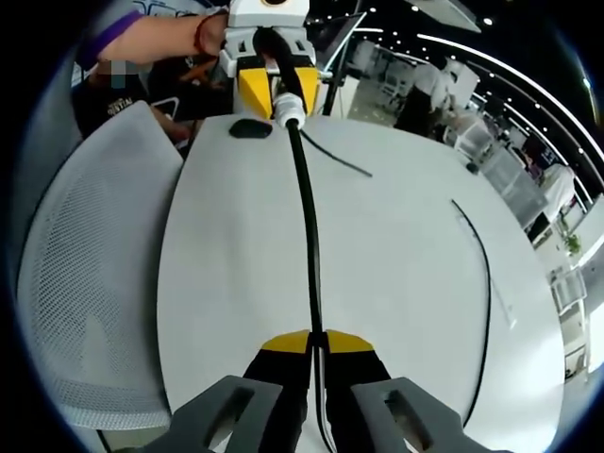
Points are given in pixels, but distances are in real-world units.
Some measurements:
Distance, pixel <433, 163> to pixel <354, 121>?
distance from pixel <433, 163> to pixel <354, 121> is roughly 11.8 inches
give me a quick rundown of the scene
Two grippers with yellow parts are holding a black cable over a white table, with another thin dark cable lying off to the right. A mesh chair is at the left, and someone's arm with a bracelet is near the top. Behind the table is a large room with strip lights on a dark ceiling, more chairs and a few people.
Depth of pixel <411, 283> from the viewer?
Pixel <411, 283> sits 10.0 inches from the camera.
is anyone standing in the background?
Yes, on the right side.
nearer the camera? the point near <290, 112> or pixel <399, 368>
Of the point near <290, 112> and pixel <399, 368>, the lower depth value goes to the point near <290, 112>.
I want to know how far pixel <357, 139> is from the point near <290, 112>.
Taking depth into account, pixel <357, 139> and the point near <290, 112> are 17.6 inches apart.
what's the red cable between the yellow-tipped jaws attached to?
The cable in the jaws is black, not red, and it runs up to a white fitting held by the other gripper.
